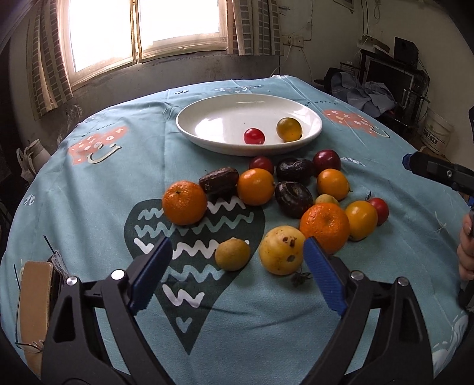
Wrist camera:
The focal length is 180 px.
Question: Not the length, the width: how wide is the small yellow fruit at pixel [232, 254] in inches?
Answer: 1.1 inches

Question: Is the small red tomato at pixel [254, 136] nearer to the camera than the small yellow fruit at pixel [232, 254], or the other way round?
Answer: The small yellow fruit

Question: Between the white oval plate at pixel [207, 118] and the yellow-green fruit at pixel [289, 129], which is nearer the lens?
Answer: The yellow-green fruit

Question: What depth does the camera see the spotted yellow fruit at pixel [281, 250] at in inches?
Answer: 4.7 inches

